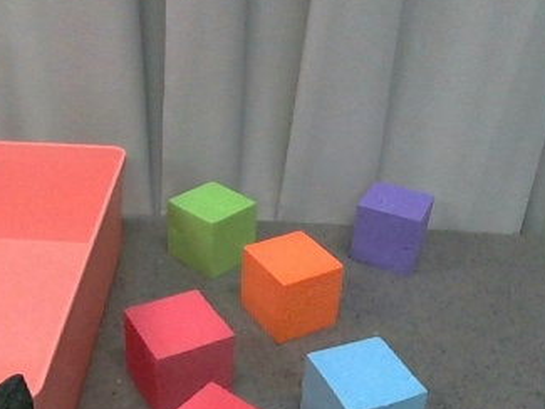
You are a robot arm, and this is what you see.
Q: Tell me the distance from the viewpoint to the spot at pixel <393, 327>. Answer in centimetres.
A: Estimated at 57.4 centimetres.
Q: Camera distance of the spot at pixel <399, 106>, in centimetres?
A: 68.5 centimetres.
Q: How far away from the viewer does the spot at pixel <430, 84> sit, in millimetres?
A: Around 669 millimetres.
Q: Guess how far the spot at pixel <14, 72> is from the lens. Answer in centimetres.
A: That's 64.6 centimetres.
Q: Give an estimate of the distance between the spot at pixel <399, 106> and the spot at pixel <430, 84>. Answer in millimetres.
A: Estimated: 35 millimetres.
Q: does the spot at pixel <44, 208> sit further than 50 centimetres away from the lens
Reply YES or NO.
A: YES
